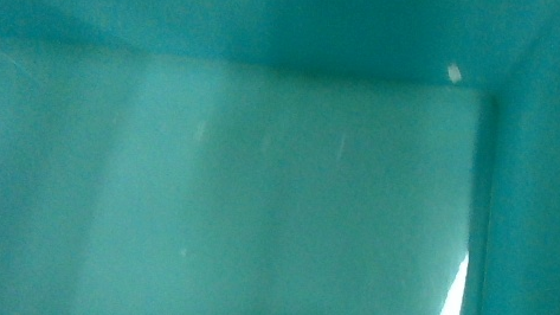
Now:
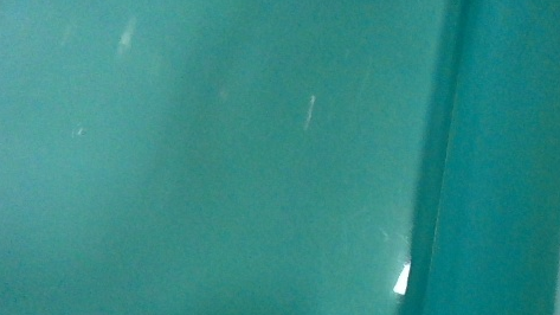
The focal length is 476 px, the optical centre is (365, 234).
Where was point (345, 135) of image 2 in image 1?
[398, 241]
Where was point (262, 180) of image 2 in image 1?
[331, 284]
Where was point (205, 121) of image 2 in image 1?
[281, 235]
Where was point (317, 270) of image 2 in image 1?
out of view
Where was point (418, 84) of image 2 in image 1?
[457, 192]
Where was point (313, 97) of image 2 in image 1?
[369, 210]
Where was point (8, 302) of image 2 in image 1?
out of view
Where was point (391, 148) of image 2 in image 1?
[438, 250]
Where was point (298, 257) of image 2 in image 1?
out of view
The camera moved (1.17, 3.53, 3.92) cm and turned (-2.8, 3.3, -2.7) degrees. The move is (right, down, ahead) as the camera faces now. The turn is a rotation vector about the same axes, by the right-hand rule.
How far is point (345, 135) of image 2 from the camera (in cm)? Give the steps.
Match in image 1: (398, 241)
Lens distortion: small
Without the rotation = (398, 241) rotated by (2.8, -3.3, 2.7) degrees = (371, 219)
Disparity in y = 219 - 135 = 84 px
Pixels from centre = 219 - 234 = -15 px
Depth = (focal length · move down - pixels from centre · move ahead) / disparity = (476 · 3.53 - (-15) · 3.92) / 84 = (1680.28 - (-58.8)) / 84 = 1739.08 / 84 = 20.7 cm
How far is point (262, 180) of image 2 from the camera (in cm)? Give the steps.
Match in image 1: (331, 284)
Lens distortion: small
Without the rotation = (331, 284) rotated by (2.8, -3.3, 2.7) degrees = (302, 259)
Disparity in y = 259 - 180 = 79 px
Pixels from centre = 259 - 234 = 25 px
Depth = (focal length · move down - pixels from centre · move ahead) / disparity = (476 · 3.53 - 25 · 3.92) / 79 = (1680.28 - 98) / 79 = 1582.28 / 79 = 20.0 cm
